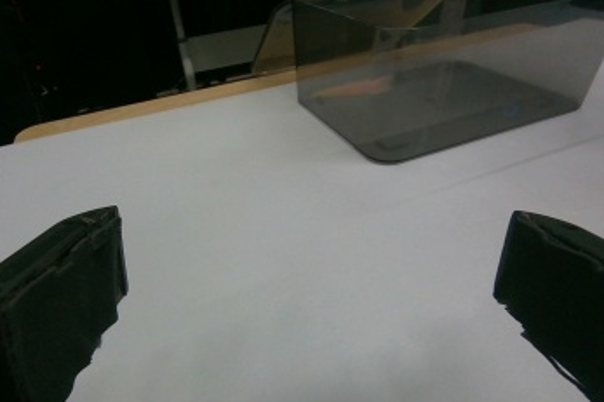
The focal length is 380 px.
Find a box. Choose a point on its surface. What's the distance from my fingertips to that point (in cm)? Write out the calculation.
Where the fingertips would meet: pixel (307, 234), depth ≈ 11.4 cm
Box: pixel (430, 73), depth ≈ 25.4 cm
Ahead = object depth - fingertip depth = 25.4 - 11.4 = 14.0 cm
Right of the fingertips ≈ 9.6 cm
Down from the fingertips ≈ -9.9 cm
Distance = √(ahead² + right² + down²) = √(14.0² + 9.6² + (-9.9)²) = 19.7 cm
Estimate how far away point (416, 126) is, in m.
0.276
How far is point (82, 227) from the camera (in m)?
0.075
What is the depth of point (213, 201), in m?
0.274
